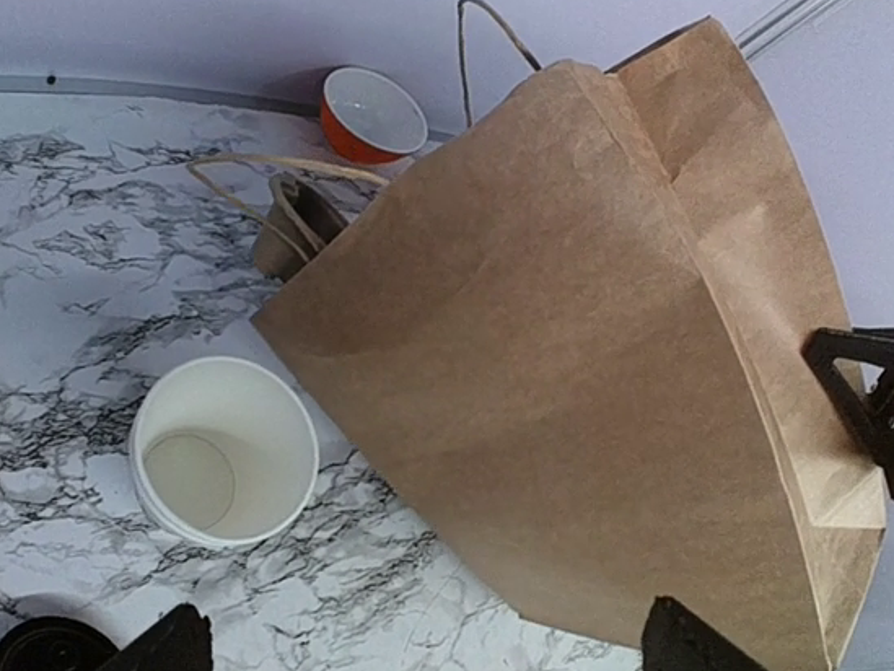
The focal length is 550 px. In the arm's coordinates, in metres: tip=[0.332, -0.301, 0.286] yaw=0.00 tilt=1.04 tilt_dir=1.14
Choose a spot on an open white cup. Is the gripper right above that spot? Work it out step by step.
Open white cup: at (223, 448)
Spot straight below the gripper: (174, 606)
Error right in the picture ≈ 0.016 m
Error up in the picture ≈ 0.102 m
Picture right, in the arm's axes = (cos(yaw), sin(yaw)) = (cos(0.00), sin(0.00)) = (1.000, 0.000)
Picture up, in the arm's axes = (-sin(yaw), cos(yaw)) = (0.000, 1.000)
Move = error right × picture right + error up × picture up = 0.016 × (1.000, 0.000) + 0.102 × (0.000, 1.000) = (0.016, 0.102) m
New position = tip + move = (0.332, -0.301) + (0.016, 0.102) = (0.348, -0.199) m
Distance to move = √(0.016² + 0.102²) = 0.103 m
Lined up (within 0.02 m)? 0.103 ≥ 0.02, so no
